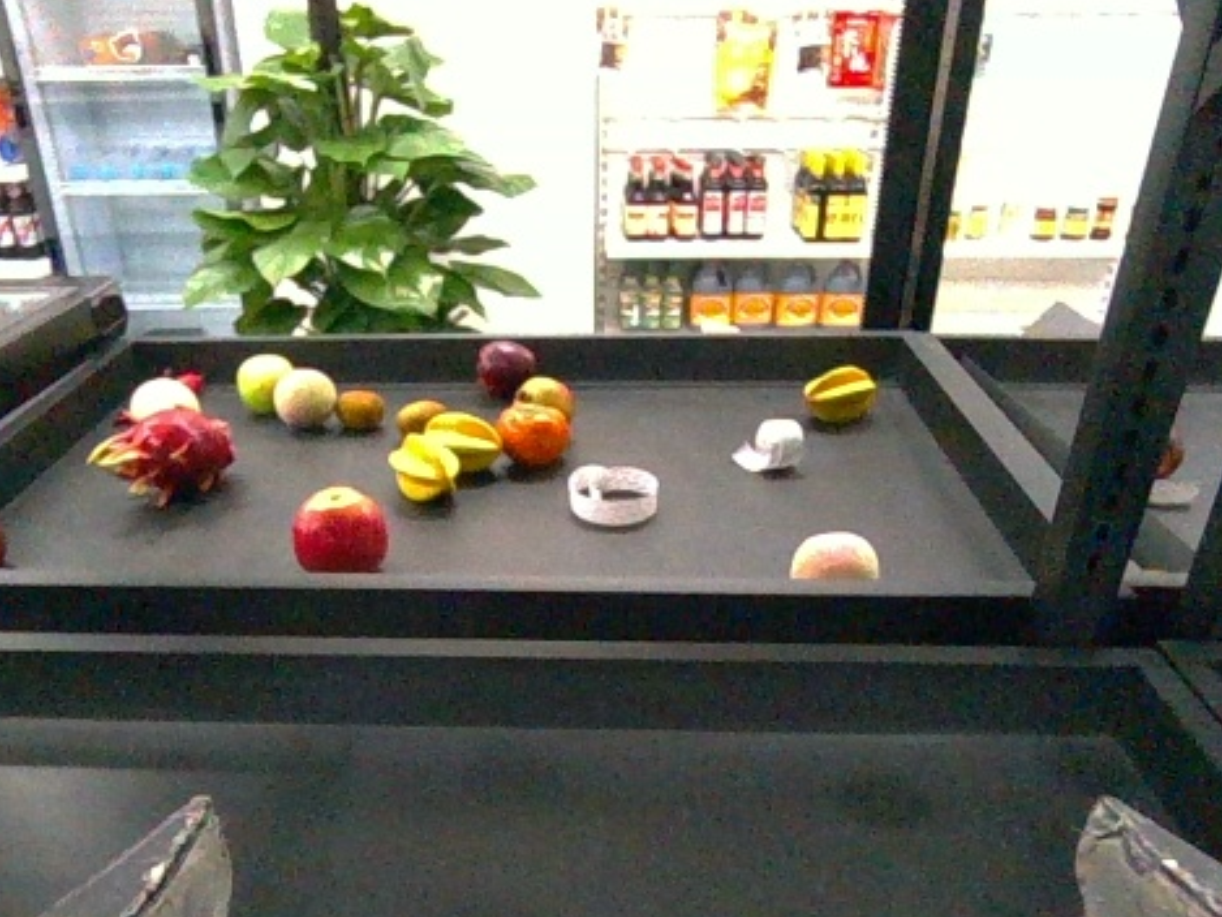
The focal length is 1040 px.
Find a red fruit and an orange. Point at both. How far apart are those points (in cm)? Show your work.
Red fruit: pixel (175, 449), depth ≈ 116.4 cm
Orange: pixel (535, 433), depth ≈ 122.9 cm
Difference across the image ≈ 40.5 cm
Depth difference = 122.9 − 116.4 = 6.5 cm
Distance = √(difference across the image² + depth difference²) = √(40.5² + 6.5²) = 41.0 cm
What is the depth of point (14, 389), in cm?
127.3
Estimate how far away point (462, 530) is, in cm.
111.0
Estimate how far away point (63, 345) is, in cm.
137.9
